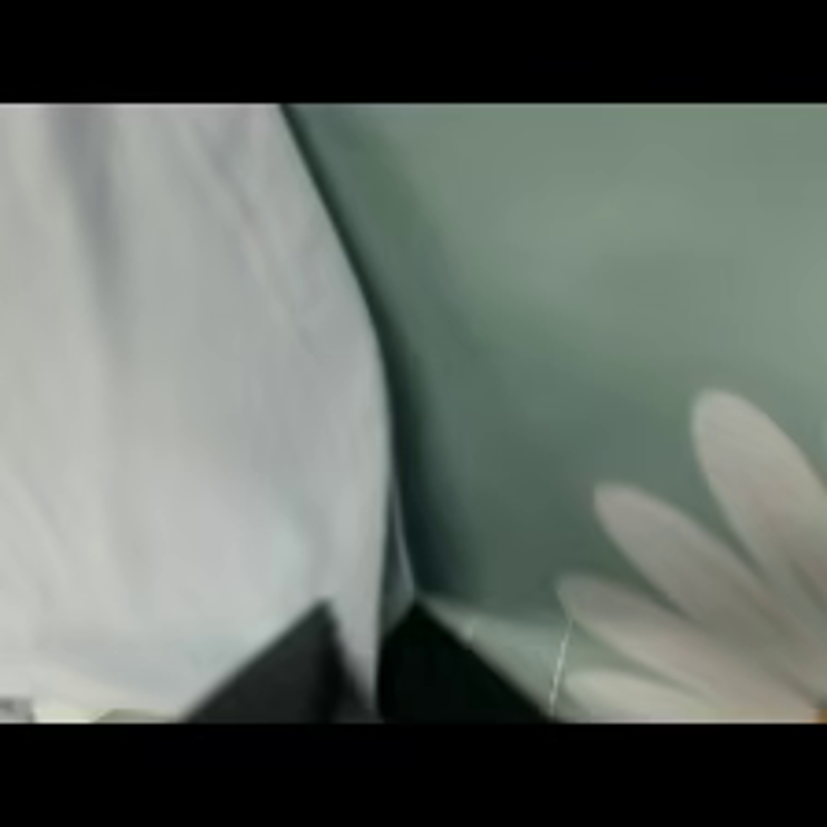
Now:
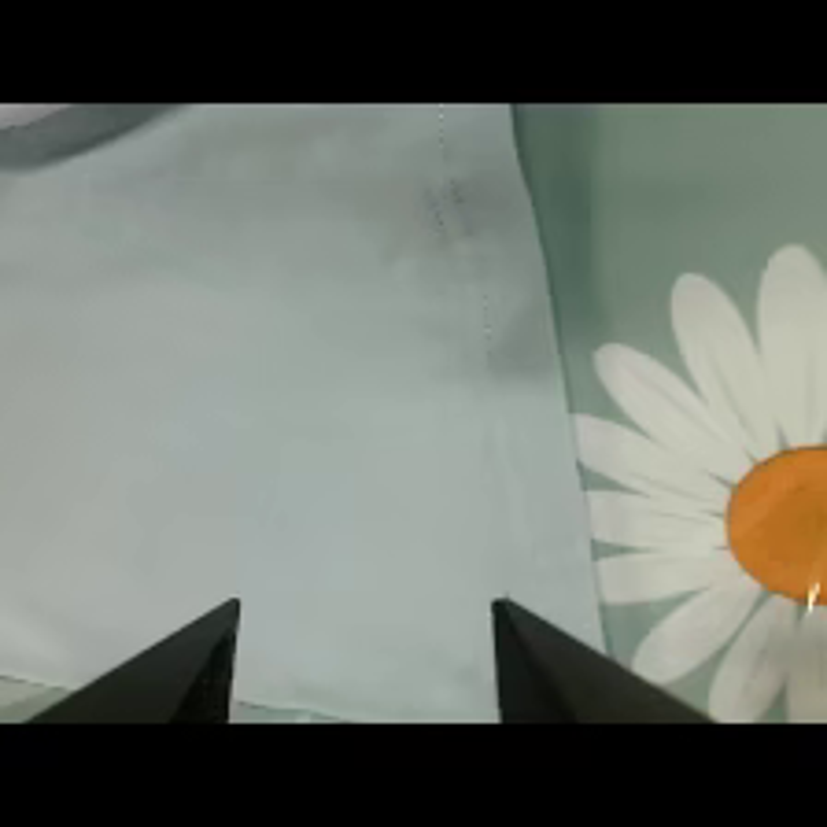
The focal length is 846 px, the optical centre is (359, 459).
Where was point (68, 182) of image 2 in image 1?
out of view
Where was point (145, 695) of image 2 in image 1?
on the gripper
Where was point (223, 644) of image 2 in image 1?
on the gripper
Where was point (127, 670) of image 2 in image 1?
on the gripper
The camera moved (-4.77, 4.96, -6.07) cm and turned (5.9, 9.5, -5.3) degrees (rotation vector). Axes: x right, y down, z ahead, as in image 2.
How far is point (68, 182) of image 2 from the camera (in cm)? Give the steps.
Match in image 1: out of view, so can't triangulate
Estimated depth ~ 26.2 cm
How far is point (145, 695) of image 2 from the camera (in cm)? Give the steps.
Match in image 1: it moves with the camera, so can't triangulate
Estimated depth ~ 13.9 cm
